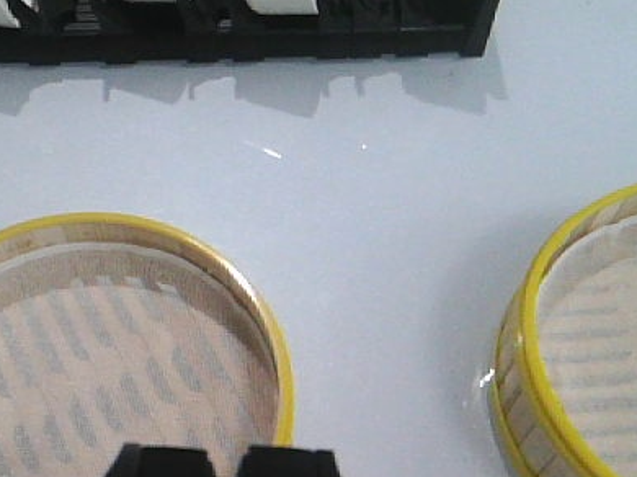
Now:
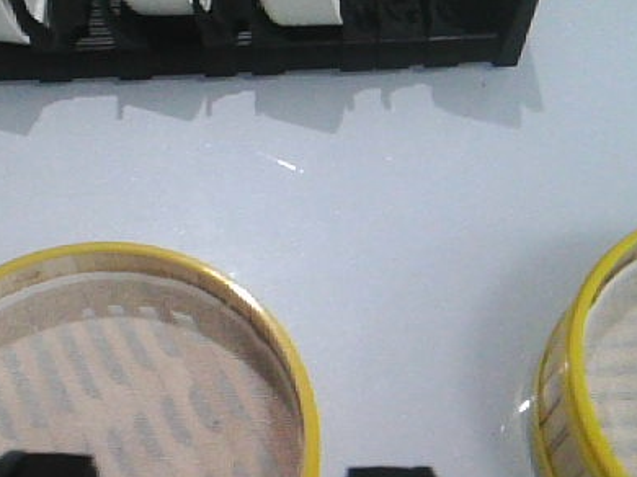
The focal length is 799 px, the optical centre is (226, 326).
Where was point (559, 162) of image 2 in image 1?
[521, 147]
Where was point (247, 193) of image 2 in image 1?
[228, 172]
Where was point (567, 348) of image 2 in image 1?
[521, 315]
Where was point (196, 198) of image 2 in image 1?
[180, 176]
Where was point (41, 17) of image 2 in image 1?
[30, 1]
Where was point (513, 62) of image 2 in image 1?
[479, 53]
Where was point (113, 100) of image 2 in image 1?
[99, 83]
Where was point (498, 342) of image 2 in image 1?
[462, 312]
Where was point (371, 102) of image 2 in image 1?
[345, 88]
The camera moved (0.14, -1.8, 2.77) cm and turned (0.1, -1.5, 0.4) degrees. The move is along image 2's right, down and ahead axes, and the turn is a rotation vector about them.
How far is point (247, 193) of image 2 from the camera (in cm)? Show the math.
Same point in image 1: (228, 172)
Lens distortion: small
Corrected for the turn = (228, 172) rotated by (-0.1, 1.5, -0.4) degrees = (248, 173)
Shift in y = 173 - 193 = -20 px
Pixels from centre = 173 - 326 = -153 px
Depth = (focal length × move down - pixels from centre × move ahead) / shift = (799 × (-1.8) - (-153) × 2.77) / (-20) = (-1438.2 - (-423.81)) / (-20) = -1014.39 / (-20) = 50.7 cm
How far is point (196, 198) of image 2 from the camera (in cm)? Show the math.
Same point in image 1: (180, 176)
Lens distortion: small
Corrected for the turn = (180, 176) rotated by (-0.1, 1.5, -0.4) degrees = (200, 178)
Shift in y = 178 - 198 = -20 px
Pixels from centre = 178 - 326 = -148 px
Depth = (focal length × move down - pixels from centre × move ahead) / shift = (799 × (-1.8) - (-148) × 2.77) / (-20) = (-1438.2 - (-409.96)) / (-20) = -1028.24 / (-20) = 51.4 cm
